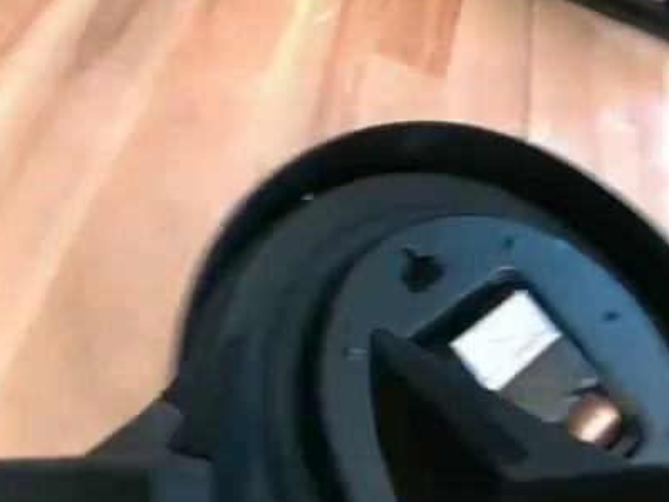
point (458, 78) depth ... 284mm
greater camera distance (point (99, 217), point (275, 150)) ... point (275, 150)
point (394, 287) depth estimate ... 198mm
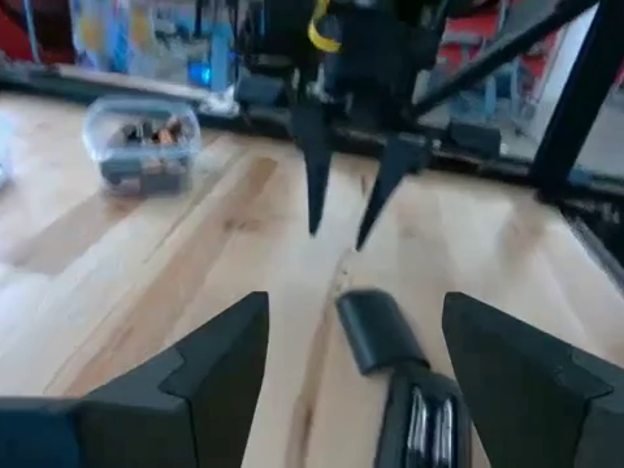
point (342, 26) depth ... 239mm
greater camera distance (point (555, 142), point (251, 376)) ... point (555, 142)
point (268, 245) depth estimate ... 326mm
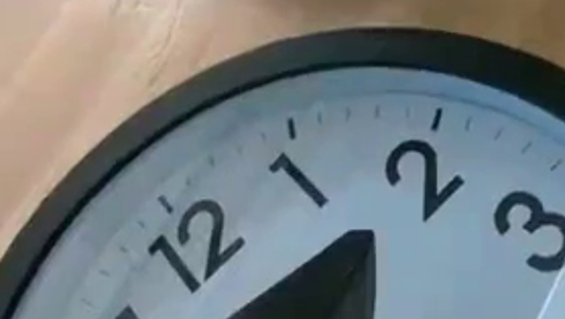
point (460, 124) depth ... 156mm
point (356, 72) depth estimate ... 171mm
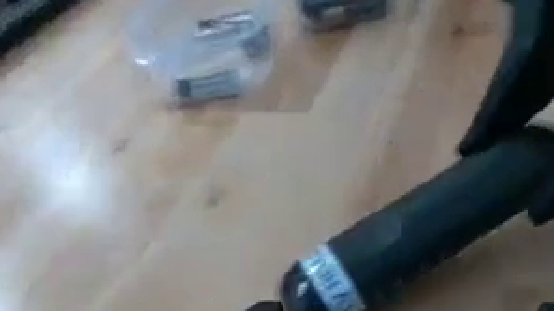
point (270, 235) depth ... 297mm
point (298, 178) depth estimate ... 329mm
